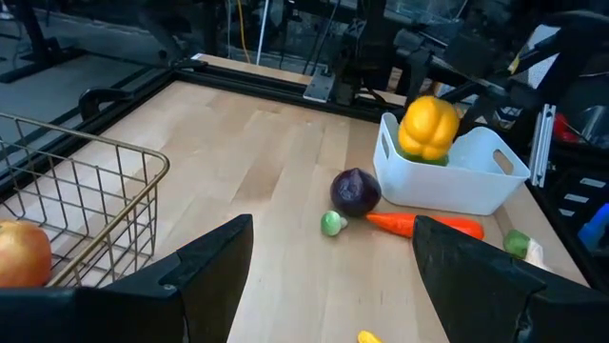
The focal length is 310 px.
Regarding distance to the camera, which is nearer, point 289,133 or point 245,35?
point 289,133

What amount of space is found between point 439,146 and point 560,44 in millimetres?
326

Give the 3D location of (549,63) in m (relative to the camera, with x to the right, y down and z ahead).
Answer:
(0.436, -0.200, 0.548)

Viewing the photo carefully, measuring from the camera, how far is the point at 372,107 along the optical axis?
665mm

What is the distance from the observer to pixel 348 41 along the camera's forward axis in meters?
0.578

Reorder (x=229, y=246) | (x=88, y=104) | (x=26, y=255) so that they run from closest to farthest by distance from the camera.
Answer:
(x=229, y=246) < (x=26, y=255) < (x=88, y=104)

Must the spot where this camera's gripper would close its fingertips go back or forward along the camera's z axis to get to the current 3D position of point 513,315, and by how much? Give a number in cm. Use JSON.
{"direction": "back", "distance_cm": 4.9}

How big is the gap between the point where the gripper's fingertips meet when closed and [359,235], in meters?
0.298

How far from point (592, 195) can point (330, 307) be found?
676mm

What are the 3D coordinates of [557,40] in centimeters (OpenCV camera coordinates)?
(41.4, -22.2, 50.5)

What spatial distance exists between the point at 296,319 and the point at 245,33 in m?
2.548

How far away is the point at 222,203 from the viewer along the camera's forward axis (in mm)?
404

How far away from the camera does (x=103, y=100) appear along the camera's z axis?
514 mm

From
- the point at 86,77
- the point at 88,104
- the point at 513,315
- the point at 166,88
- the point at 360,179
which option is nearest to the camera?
the point at 513,315

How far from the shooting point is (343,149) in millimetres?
549

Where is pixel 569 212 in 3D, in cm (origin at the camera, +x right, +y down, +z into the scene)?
(58.8, 8.6, 68.3)

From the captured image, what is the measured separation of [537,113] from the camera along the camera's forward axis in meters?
0.576

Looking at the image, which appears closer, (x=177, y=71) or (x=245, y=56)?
(x=177, y=71)

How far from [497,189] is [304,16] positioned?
92.7 cm

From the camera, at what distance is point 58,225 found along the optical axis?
13.41 inches

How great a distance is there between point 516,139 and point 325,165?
1.339 feet

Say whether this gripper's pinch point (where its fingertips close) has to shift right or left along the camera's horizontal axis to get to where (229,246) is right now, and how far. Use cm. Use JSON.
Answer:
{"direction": "left", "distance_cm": 3.1}

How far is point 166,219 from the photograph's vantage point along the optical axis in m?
0.371

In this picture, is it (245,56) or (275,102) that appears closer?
(275,102)

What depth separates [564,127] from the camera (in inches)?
37.15

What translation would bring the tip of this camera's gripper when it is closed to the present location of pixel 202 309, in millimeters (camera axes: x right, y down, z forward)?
(-33, 11, -42)

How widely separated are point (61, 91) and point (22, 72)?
1.271 feet
